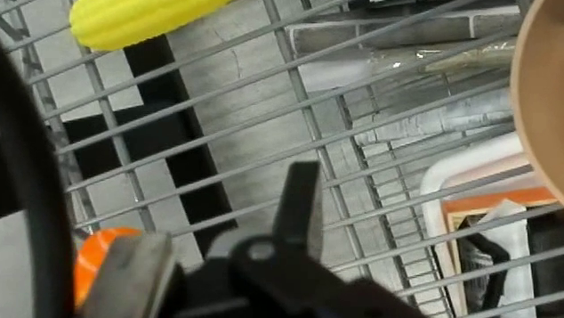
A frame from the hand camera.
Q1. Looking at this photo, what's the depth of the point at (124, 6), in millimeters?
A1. 306 mm.

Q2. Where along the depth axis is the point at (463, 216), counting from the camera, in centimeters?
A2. 67.6 cm.

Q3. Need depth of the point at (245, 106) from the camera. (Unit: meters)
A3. 1.100 m.

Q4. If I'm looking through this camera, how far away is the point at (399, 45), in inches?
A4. 32.6 in.

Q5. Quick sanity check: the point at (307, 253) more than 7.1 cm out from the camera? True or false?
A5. True.

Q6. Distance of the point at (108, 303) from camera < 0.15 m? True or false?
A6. True.

